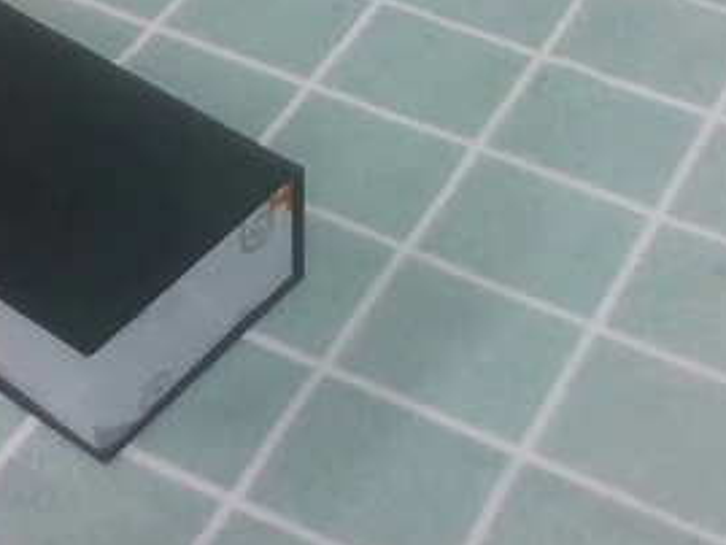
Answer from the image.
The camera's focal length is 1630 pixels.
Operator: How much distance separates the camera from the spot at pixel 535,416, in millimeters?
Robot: 360mm
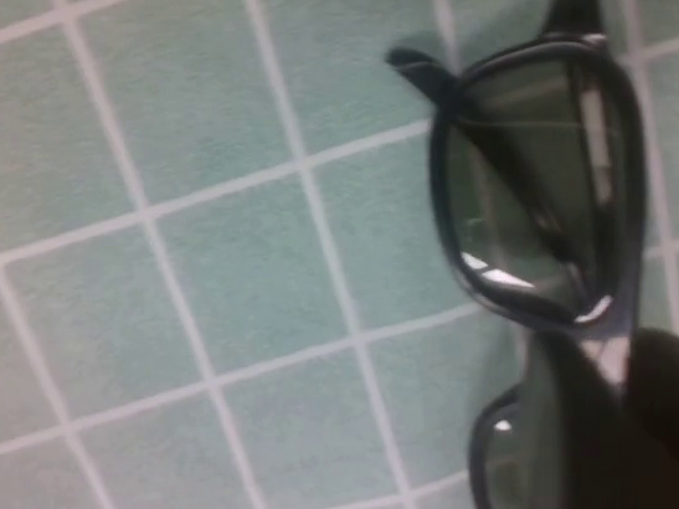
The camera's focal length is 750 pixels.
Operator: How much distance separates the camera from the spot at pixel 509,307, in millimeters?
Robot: 191mm
